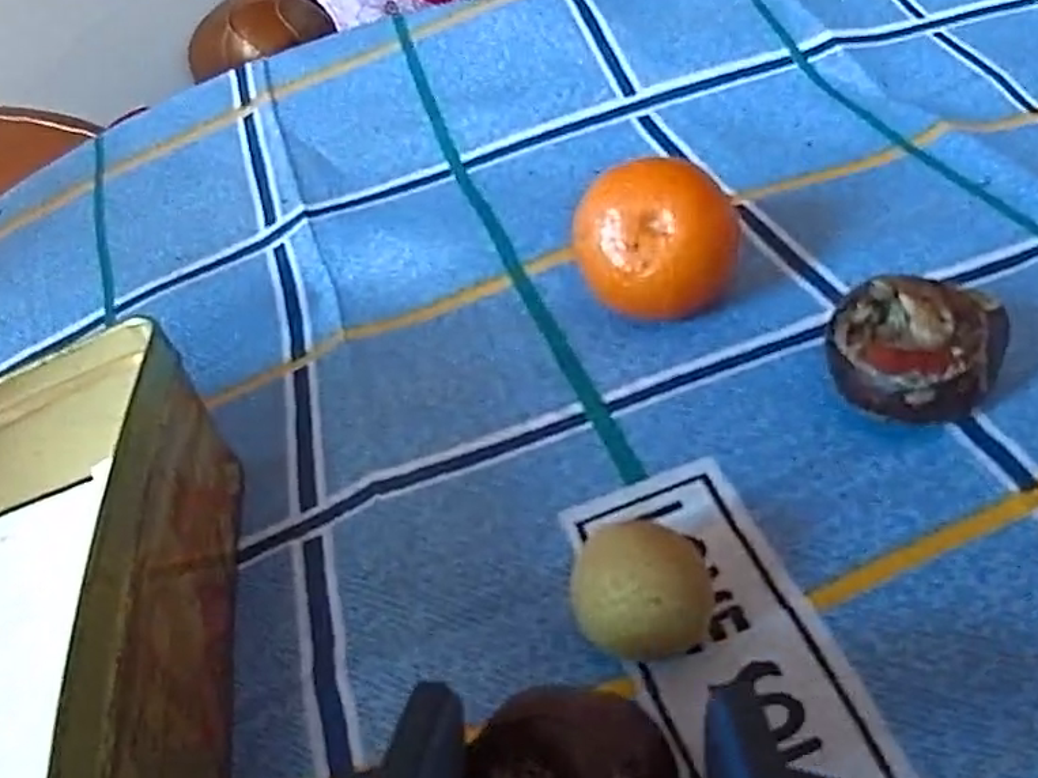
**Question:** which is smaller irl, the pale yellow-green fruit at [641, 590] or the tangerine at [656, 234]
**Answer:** The pale yellow-green fruit

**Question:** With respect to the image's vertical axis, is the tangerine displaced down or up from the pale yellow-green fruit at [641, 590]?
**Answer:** Up

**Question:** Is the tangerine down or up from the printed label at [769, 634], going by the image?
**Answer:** Up

